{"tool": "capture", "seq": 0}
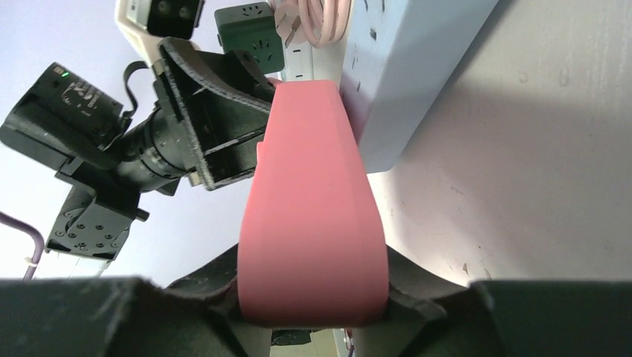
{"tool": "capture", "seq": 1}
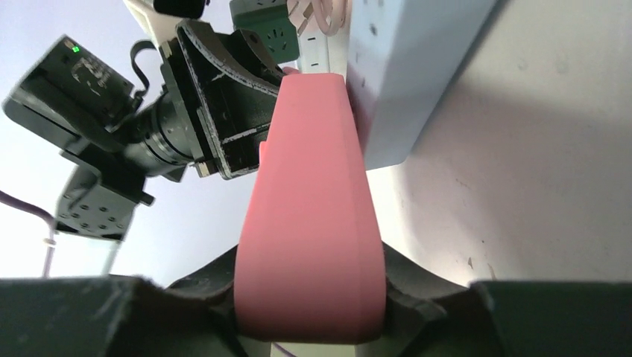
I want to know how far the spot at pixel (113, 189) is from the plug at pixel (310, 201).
~23.9cm.
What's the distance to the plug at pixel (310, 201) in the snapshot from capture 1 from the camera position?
~8.5cm.
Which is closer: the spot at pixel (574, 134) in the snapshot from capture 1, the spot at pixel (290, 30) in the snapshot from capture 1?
The spot at pixel (574, 134) in the snapshot from capture 1.
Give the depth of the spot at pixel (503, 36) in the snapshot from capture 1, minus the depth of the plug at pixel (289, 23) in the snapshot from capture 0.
-18.8cm.
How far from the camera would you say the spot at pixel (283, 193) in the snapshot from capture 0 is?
~8.8cm.
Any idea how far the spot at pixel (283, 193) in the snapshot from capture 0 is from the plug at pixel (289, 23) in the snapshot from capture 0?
~23.5cm.
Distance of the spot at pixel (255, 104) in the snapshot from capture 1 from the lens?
~21.0cm.
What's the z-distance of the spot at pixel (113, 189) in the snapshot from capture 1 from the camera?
~25.9cm.
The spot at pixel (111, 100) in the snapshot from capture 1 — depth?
~23.1cm.
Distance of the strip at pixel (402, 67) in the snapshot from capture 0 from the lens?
~10.6cm.
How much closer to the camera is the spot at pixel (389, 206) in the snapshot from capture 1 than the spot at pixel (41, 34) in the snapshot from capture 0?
35.9cm.
